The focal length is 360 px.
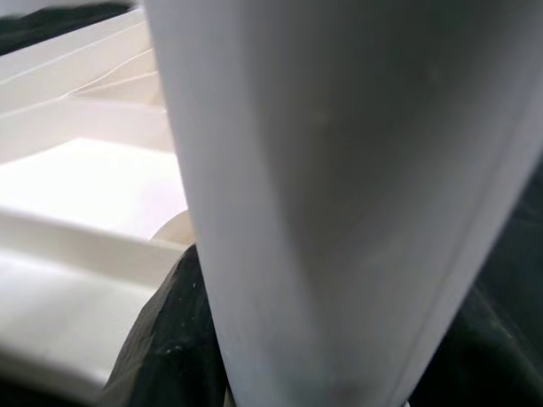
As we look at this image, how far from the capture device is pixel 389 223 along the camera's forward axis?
5.3 cm

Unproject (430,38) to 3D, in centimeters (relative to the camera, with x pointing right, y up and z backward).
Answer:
(1.8, 1.9, -4.1)

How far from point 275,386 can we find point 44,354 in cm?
11.4

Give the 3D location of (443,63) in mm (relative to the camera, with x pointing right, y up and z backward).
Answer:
(21, 17, -43)

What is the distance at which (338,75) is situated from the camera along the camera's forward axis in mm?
43

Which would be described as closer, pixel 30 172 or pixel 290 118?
pixel 290 118

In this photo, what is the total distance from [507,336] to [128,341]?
0.063 metres

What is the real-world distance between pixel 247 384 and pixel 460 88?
5.6cm

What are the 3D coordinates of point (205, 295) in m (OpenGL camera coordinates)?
(-0.012, -0.016, -0.063)

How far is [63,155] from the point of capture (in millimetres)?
242

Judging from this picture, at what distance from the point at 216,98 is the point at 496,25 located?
0.120ft

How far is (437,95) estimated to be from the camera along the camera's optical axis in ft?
0.149

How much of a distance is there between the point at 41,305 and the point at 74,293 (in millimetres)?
13

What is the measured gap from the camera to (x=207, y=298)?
6.3 centimetres

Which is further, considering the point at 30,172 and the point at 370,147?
the point at 30,172

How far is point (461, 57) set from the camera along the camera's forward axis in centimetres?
4.4

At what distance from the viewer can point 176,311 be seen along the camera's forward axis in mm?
61

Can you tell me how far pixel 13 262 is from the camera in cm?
16.6

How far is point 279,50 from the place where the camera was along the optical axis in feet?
0.143

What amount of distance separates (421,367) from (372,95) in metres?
0.046
